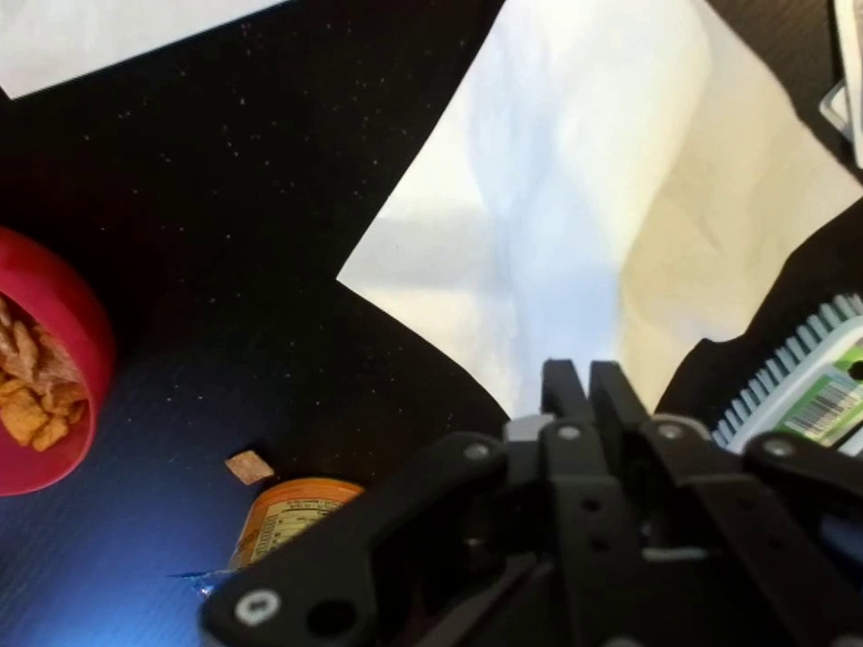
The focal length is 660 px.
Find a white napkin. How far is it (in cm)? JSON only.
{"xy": [684, 164], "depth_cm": 24.4}
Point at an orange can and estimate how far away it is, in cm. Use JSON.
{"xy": [301, 500], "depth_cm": 32.2}
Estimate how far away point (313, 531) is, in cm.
9.9
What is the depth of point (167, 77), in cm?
23.2
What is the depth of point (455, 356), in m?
0.294
